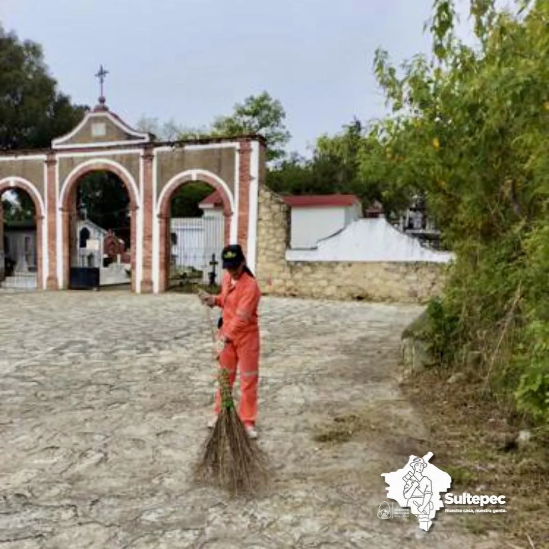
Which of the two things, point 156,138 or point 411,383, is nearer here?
point 411,383

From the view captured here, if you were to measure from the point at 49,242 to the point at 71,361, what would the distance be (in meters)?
12.6

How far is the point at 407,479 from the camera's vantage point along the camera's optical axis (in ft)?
10.8

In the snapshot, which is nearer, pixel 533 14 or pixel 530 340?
pixel 533 14

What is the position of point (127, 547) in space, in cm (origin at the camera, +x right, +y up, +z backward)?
(-69, -128, -262)

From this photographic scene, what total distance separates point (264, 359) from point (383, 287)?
8708 millimetres

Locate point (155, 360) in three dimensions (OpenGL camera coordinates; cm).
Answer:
(-145, -105, -682)

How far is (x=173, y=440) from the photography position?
160 inches

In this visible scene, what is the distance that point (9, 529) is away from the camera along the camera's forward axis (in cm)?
279

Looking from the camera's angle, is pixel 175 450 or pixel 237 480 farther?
pixel 175 450

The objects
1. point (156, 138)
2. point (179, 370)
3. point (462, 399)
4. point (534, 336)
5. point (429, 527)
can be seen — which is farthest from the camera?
point (156, 138)

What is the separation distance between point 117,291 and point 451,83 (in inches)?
597

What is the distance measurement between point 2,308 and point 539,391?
11920 millimetres

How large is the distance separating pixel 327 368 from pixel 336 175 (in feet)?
92.0

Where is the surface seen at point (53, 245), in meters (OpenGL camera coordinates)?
(-7.20, 0.93, -18.17)

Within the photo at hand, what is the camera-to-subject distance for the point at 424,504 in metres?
3.07

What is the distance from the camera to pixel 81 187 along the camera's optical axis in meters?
37.4

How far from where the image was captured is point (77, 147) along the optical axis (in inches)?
703

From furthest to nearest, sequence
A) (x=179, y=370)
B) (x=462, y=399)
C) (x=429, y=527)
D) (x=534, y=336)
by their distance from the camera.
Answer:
(x=179, y=370)
(x=462, y=399)
(x=534, y=336)
(x=429, y=527)

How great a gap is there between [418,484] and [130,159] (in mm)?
15828

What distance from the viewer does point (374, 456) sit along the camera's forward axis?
3.74 meters

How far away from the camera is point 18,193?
1350 inches

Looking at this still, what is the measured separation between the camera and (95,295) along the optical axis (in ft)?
53.2
